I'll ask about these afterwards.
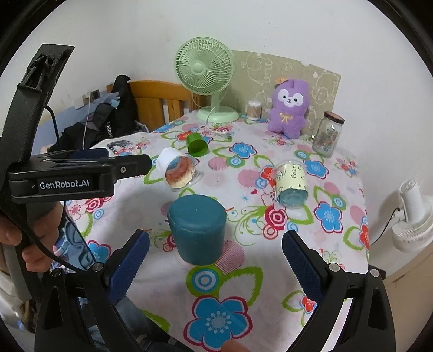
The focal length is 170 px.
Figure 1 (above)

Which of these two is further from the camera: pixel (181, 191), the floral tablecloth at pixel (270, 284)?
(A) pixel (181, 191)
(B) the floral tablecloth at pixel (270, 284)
A
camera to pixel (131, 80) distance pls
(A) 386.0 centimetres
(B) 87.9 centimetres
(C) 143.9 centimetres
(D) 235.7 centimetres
B
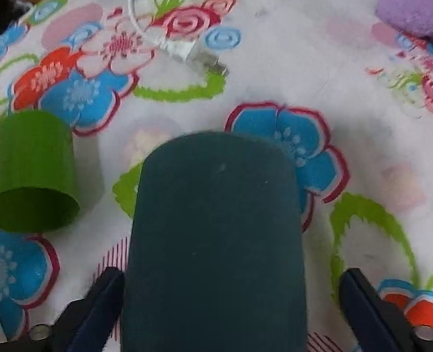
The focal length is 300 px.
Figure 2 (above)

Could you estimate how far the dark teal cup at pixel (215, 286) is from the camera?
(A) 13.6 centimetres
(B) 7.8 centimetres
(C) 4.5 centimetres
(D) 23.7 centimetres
B
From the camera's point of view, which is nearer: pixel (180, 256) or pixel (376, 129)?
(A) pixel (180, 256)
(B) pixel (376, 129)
A
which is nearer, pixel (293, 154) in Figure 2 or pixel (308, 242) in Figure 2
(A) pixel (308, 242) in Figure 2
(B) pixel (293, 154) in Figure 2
A
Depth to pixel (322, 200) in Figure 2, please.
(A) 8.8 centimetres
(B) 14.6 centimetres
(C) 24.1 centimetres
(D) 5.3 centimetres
B
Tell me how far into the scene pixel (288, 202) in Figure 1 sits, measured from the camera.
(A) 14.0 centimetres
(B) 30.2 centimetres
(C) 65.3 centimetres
B
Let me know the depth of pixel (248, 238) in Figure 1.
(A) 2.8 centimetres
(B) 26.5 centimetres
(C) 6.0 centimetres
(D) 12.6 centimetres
B
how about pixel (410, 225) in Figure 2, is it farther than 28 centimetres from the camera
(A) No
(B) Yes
A
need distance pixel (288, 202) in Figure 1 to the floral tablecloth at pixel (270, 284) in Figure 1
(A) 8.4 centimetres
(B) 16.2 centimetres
B
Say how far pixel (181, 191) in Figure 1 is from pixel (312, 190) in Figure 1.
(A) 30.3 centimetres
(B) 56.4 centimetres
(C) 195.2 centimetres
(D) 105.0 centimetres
A
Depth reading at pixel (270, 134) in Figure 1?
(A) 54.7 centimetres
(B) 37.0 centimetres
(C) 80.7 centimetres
A
